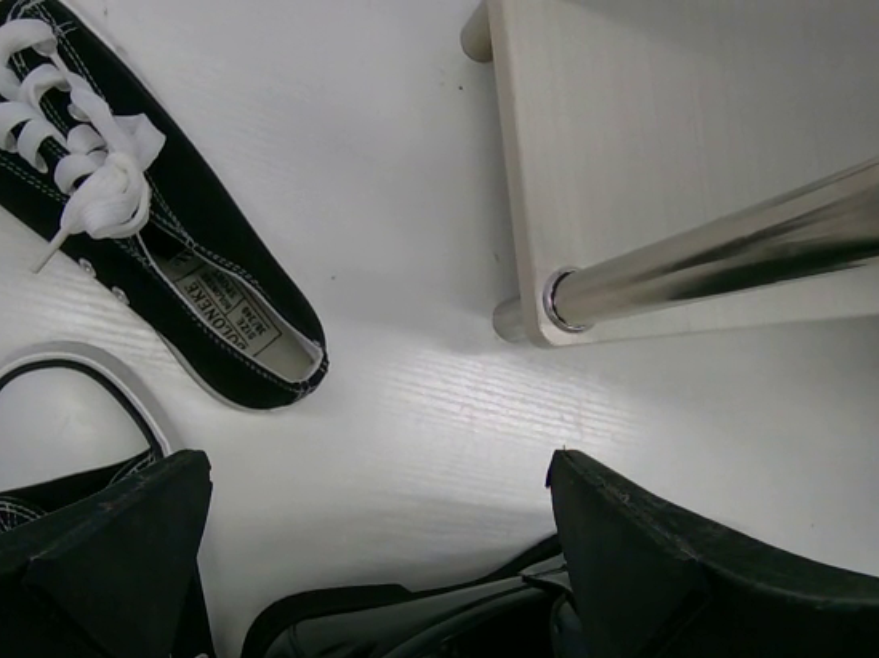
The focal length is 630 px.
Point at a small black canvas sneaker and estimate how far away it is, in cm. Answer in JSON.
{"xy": [16, 92], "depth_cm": 23.8}
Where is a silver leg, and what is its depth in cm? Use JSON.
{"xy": [479, 28], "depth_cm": 32.4}
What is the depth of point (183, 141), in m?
0.28
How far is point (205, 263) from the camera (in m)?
0.28
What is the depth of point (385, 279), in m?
0.33
